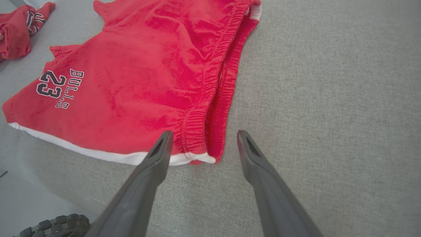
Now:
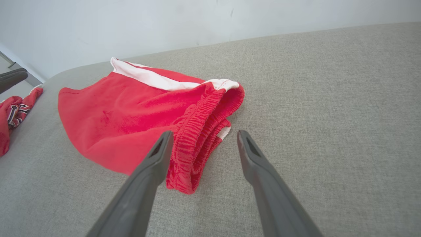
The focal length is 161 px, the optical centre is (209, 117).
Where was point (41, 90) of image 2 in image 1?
[53, 5]
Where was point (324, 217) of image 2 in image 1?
[341, 73]
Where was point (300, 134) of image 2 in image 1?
[325, 26]
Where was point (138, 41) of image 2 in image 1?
out of view
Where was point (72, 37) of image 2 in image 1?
out of view
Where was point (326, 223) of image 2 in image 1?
[342, 76]
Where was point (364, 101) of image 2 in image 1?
[376, 10]
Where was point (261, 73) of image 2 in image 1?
out of view
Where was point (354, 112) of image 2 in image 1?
[368, 16]
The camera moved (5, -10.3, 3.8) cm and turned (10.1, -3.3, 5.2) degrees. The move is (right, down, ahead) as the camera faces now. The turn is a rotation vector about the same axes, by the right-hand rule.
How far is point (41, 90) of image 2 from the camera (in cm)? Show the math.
Match in image 1: (53, 5)
Lens distortion: too large to triangulate
Estimated depth ≈ 40.4 cm
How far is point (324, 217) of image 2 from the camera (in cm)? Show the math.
Match in image 1: (341, 73)
Lens distortion: too large to triangulate
Estimated depth ≈ 11.6 cm
